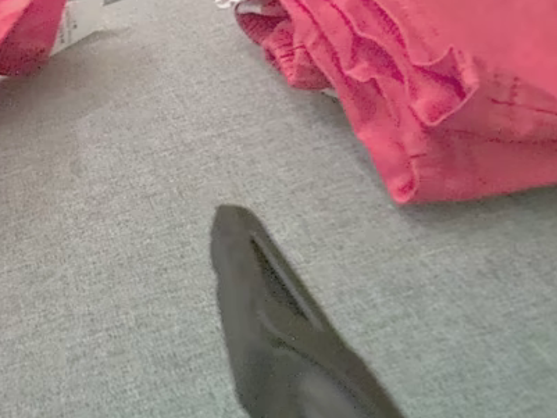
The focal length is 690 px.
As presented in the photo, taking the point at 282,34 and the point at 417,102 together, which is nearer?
the point at 417,102

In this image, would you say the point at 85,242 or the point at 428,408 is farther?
the point at 85,242

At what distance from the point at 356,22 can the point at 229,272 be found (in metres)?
0.147

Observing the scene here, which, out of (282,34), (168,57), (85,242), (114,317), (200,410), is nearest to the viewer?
(200,410)

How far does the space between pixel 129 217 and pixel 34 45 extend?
0.112 metres

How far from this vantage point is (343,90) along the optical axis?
230 millimetres

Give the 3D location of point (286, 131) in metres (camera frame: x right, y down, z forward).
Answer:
(0.002, -0.028, 0.254)

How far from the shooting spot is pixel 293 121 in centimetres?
25.9

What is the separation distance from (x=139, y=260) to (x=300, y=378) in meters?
0.136

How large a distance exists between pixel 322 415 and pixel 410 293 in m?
0.123

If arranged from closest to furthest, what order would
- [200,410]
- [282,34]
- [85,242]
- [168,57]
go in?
1. [200,410]
2. [85,242]
3. [282,34]
4. [168,57]

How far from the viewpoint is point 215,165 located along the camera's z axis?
24.2cm

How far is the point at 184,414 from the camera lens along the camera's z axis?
0.174 meters

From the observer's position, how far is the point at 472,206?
22.0 cm

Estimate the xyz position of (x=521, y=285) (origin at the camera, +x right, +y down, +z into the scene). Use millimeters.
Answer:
(59, 19, 199)

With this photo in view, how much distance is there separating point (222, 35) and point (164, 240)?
141 mm

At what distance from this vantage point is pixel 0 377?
0.182m

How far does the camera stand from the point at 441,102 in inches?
8.10

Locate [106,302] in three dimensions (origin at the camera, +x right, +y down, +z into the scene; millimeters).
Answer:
(-50, 28, 200)

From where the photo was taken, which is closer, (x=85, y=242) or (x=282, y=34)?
(x=85, y=242)

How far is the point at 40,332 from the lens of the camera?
0.630 feet

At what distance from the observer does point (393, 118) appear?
0.220 meters

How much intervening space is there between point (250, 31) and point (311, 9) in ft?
0.252
